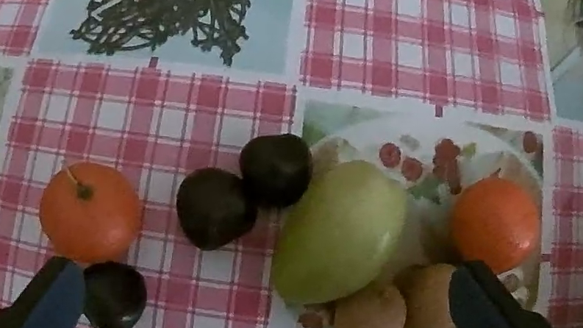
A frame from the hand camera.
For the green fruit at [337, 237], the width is 3.6 cm.
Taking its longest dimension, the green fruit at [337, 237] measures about 5.2 cm.
